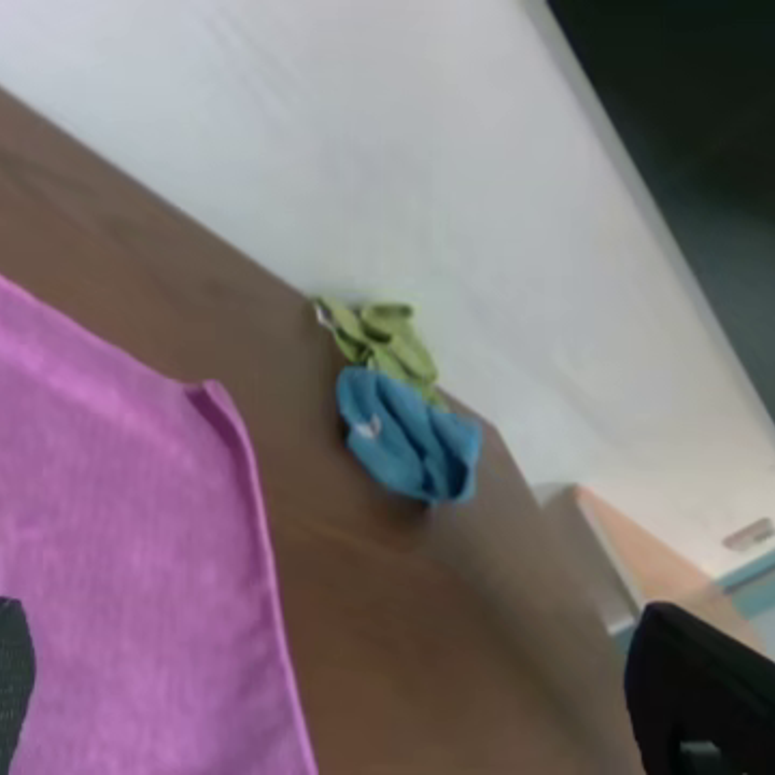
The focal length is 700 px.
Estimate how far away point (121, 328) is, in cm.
47.4
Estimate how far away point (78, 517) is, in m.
0.342
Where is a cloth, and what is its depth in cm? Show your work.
Pixel: (416, 444)
Endpoints: (338, 407), (473, 474)
Size in pixels = √((473 - 338)² + (474 - 407)²) = 151 px
Physical size ≈ 15.7 cm
Distance = focal length · physical size / size in pixels = 700 · 15.7 / 151 = 72.8 cm
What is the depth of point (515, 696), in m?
0.604
